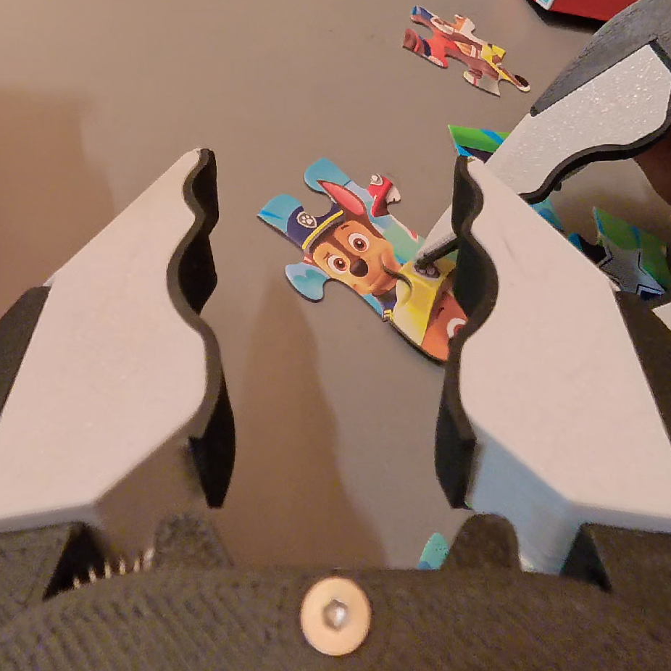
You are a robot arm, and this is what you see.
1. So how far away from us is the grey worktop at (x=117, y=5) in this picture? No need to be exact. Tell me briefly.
9 inches from the camera.
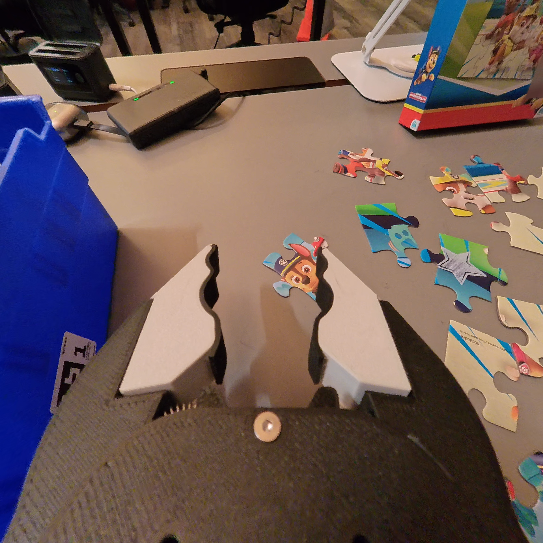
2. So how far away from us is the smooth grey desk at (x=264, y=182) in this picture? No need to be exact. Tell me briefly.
10 inches from the camera.
